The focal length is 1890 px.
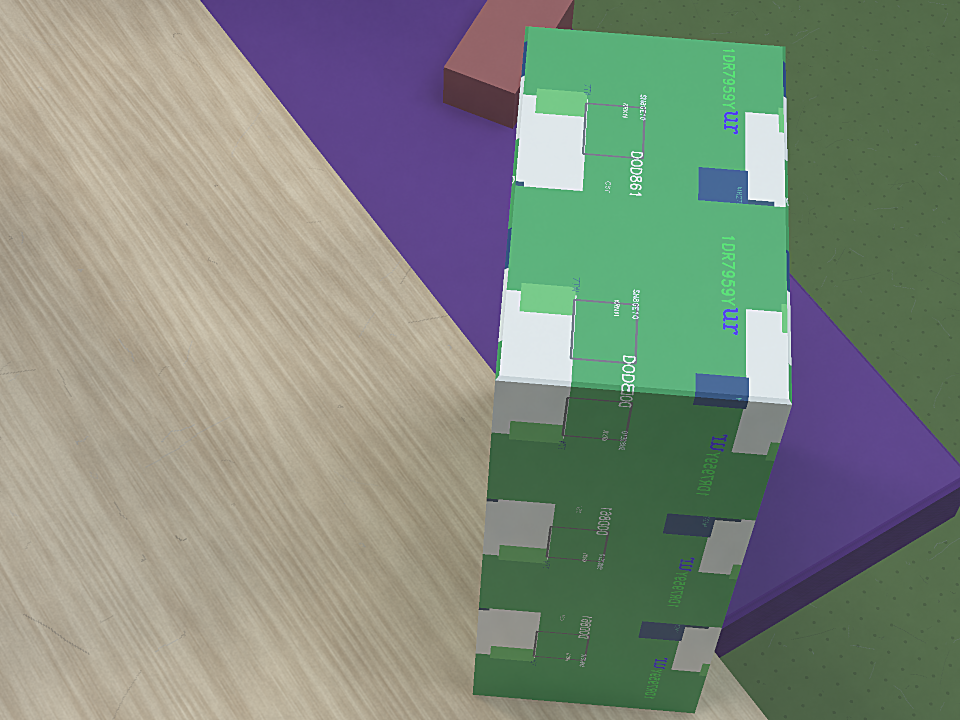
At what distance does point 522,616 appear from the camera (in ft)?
1.579

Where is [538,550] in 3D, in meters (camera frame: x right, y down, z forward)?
(0.014, 0.045, 0.452)

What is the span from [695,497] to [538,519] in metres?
0.038

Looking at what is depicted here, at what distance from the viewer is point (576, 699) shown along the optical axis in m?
0.521

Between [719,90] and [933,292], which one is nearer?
[719,90]

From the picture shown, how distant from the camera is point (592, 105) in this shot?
43.4 centimetres

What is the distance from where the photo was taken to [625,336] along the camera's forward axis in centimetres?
39.8

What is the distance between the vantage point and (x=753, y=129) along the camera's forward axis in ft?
1.415

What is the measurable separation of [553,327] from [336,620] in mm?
169

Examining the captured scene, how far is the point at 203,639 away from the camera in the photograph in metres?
0.531

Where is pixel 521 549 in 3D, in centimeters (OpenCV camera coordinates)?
(1.0, 4.5, 45.2)

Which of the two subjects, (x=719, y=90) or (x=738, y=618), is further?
(x=738, y=618)

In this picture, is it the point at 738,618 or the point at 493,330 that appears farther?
the point at 493,330

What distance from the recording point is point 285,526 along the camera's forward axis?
1.811 ft

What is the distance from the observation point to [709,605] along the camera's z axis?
468 mm

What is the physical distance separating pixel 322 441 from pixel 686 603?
0.476ft

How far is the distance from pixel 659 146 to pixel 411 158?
218mm

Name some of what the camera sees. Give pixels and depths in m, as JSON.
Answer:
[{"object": "block", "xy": [498, 56], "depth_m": 0.638}]
